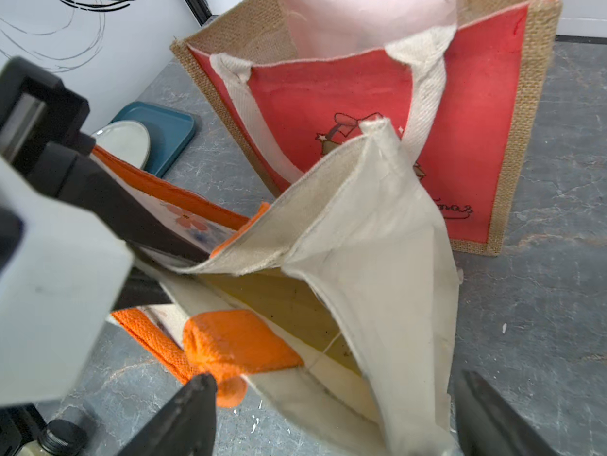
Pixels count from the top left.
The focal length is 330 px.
Input: how far do I still have to push forward to be even with the orange strap at [234, 348]
(in inches) Round it.
Output: 1
Input: how far do I still have to push forward to be even with the red jute bag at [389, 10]
(in inches) Round it.
Output: 12
Input: what sideways move puts the gripper in line with the red jute bag in inches? Round it. Positive means right.
Output: 2
Input: For alignment with the orange strap at [234, 348], is a left correction of the hand required? Reply YES or NO.
Output: YES
Input: In the wrist image, what vertical offset does the red jute bag have from the end effector's pointing axis in inches? Round it. Use signs: + is down.
Output: -4
